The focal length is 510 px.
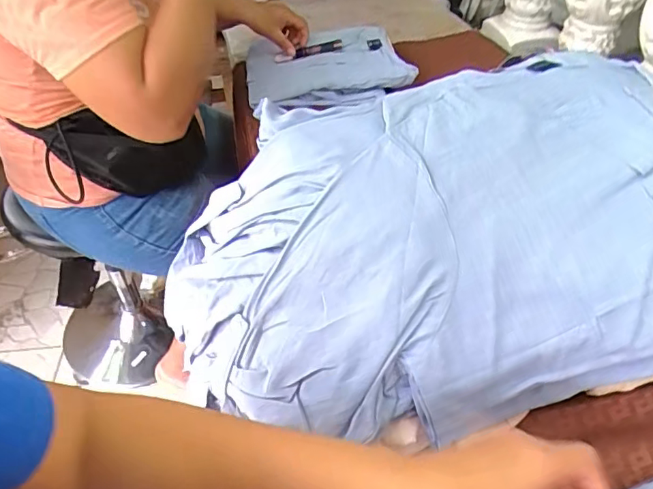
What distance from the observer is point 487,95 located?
1.639ft

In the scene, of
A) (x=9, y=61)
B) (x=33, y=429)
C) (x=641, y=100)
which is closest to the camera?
(x=33, y=429)

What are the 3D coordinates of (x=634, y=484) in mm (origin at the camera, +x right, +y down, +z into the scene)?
(259, 202, 431)

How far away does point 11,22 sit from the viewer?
1.937ft

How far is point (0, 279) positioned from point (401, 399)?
144.1 centimetres

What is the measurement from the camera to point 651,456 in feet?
1.46

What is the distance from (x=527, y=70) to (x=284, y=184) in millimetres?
290

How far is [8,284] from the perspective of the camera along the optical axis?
1.45 m

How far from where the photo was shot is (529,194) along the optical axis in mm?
429

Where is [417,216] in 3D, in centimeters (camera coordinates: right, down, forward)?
(7.4, -2.3, 41.9)

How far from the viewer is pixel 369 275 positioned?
0.41 m

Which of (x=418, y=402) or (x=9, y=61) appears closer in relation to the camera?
(x=418, y=402)

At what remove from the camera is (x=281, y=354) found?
43.6cm

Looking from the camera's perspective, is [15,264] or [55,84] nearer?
[55,84]

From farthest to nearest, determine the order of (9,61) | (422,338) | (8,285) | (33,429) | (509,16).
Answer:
(8,285), (509,16), (9,61), (422,338), (33,429)

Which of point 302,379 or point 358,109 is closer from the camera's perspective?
point 302,379

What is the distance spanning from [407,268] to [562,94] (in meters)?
0.24

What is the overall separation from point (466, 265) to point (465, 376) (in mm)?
88

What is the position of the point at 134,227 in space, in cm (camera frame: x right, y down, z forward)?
(-31.4, -2.7, 84.1)

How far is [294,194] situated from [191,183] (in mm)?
478

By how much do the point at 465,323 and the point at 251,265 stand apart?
0.19m

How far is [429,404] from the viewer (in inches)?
15.85

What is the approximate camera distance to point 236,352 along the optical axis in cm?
46.1
